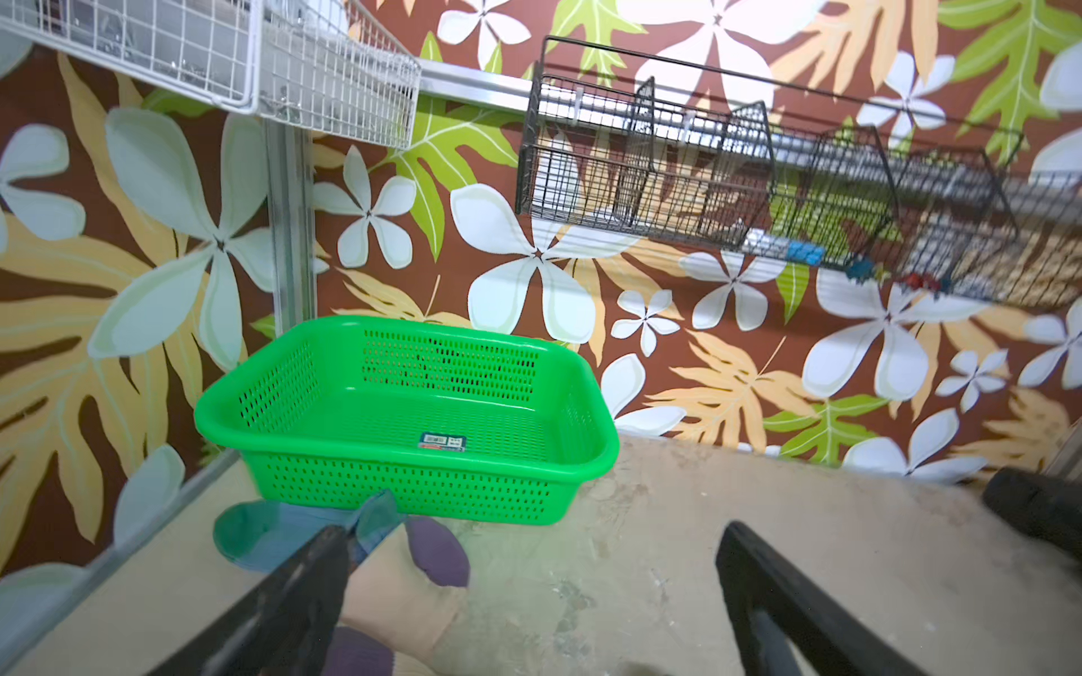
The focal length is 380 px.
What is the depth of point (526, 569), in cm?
33.9
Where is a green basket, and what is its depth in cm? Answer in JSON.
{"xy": [328, 412], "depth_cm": 48.5}
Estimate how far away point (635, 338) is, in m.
0.555
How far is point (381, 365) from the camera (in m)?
0.540
